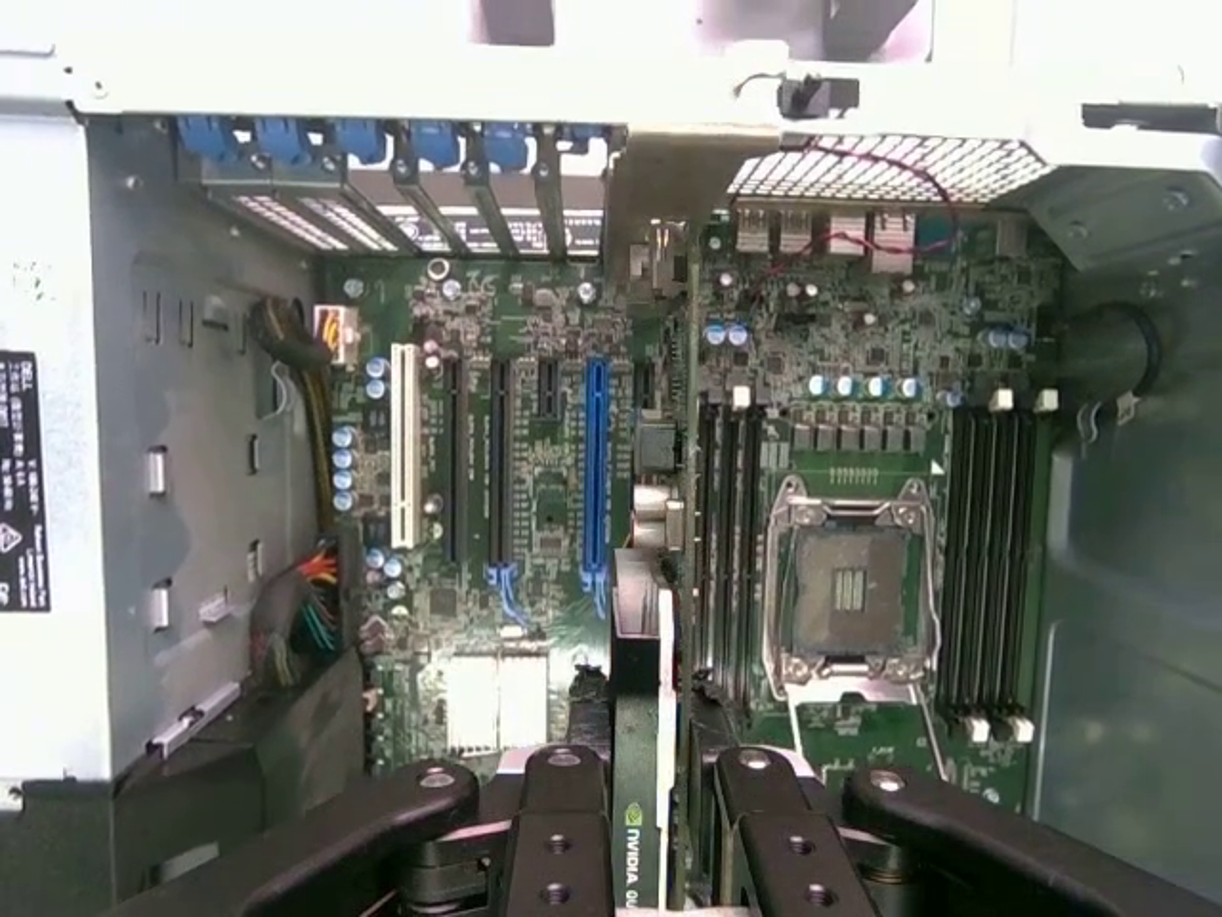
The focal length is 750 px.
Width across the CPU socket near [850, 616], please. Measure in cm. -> 7.7 centimetres.
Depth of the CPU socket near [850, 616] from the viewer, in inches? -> 13.3 inches.
